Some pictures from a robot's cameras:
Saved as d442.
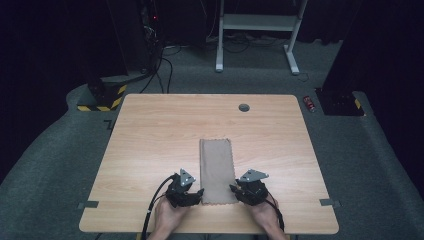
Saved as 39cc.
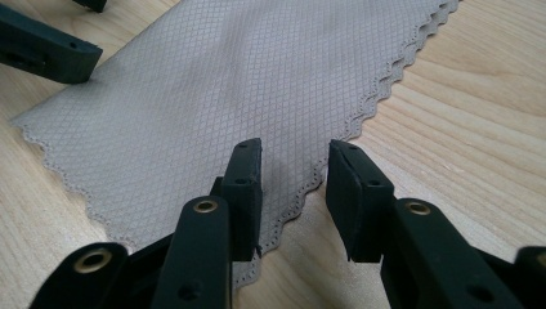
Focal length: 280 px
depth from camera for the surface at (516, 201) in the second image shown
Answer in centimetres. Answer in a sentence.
The camera's distance to the surface at (516, 201) in the second image shown comes out to 10.9cm.

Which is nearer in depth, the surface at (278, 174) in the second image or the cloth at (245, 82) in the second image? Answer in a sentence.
Of the surface at (278, 174) in the second image and the cloth at (245, 82) in the second image, the one in front from the camera's view is the surface at (278, 174) in the second image.

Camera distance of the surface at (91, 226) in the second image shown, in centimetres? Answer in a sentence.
The camera depth at the surface at (91, 226) in the second image shown is 10.8cm.

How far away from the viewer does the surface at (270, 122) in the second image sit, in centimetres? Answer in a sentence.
From where the picture was taken, the surface at (270, 122) in the second image is about 12.7cm away.

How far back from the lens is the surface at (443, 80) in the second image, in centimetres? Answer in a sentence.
The surface at (443, 80) in the second image sits 13.7cm from the camera.

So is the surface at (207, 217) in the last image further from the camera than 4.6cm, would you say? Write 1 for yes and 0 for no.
1

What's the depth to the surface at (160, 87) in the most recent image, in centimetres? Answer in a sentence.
The surface at (160, 87) in the most recent image lies at roughly 13.8cm from the camera.

